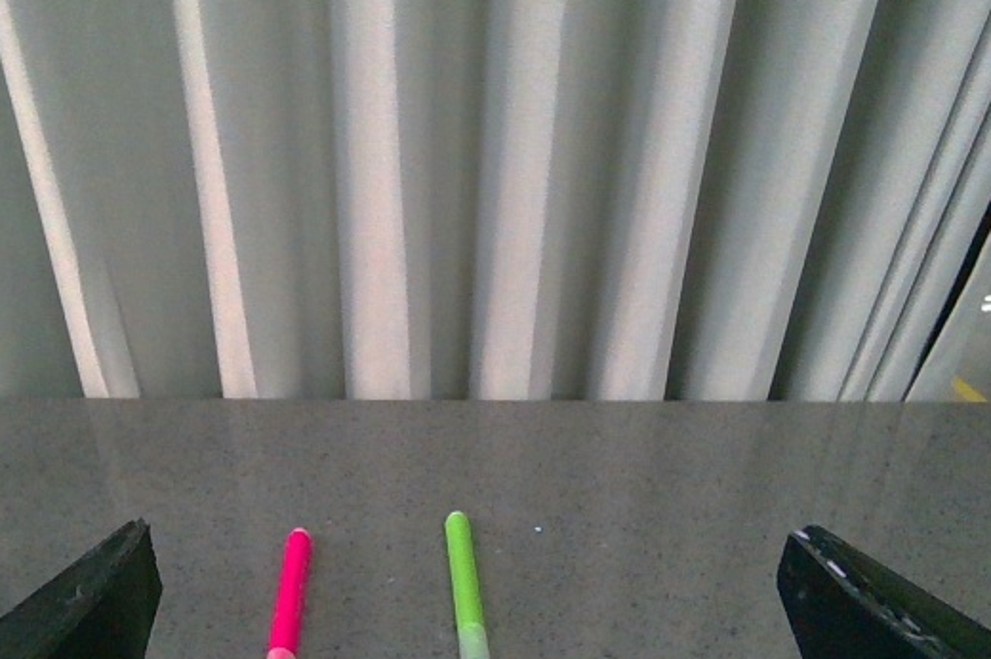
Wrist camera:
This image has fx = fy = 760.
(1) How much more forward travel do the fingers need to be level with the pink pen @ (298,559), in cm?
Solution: 27.7 centimeters
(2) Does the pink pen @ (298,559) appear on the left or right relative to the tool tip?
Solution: Left
